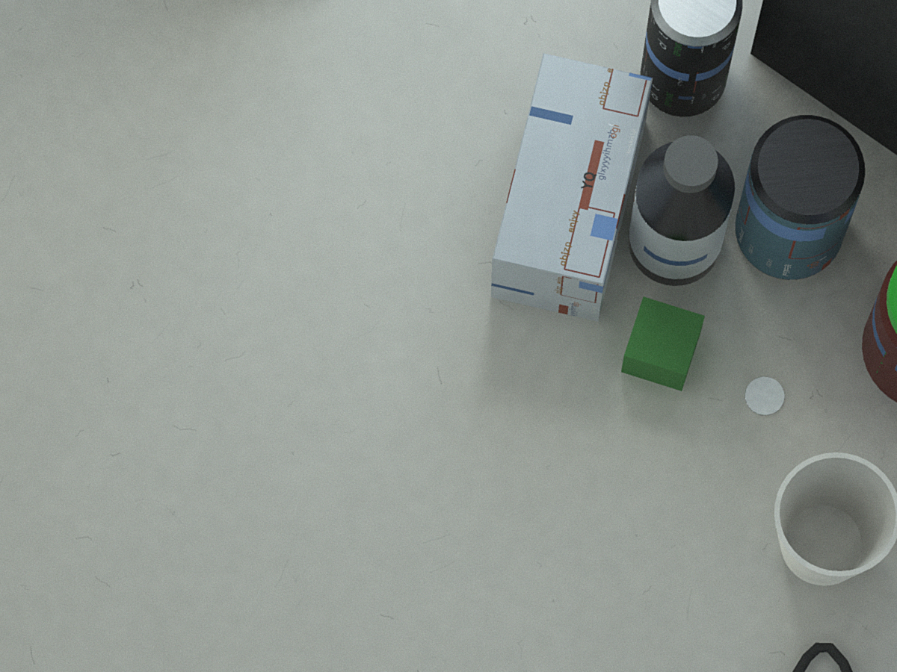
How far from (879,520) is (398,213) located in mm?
348

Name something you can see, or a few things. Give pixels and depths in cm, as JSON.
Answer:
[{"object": "can", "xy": [799, 196], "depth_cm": 197.7}, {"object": "cup", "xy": [835, 517], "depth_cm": 204.7}]

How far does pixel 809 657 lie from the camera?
6.637 ft

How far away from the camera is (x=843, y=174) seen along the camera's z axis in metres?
1.980

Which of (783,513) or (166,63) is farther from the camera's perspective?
(166,63)

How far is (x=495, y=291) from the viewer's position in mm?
2073

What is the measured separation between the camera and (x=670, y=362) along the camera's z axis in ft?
6.685

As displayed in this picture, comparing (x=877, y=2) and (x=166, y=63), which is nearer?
(x=877, y=2)

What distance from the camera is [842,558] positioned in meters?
2.041

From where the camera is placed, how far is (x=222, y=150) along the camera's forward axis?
6.935 ft

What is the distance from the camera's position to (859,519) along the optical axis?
2.038m

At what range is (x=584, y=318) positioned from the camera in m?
2.083

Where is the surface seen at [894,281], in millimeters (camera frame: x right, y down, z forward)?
(254, -31, 1968)

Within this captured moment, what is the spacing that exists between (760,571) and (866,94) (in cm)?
29.1

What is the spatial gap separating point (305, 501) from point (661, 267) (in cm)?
25.3

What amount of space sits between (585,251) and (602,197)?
0.034 m

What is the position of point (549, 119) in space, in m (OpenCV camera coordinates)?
(0.059, -0.127, 2.033)
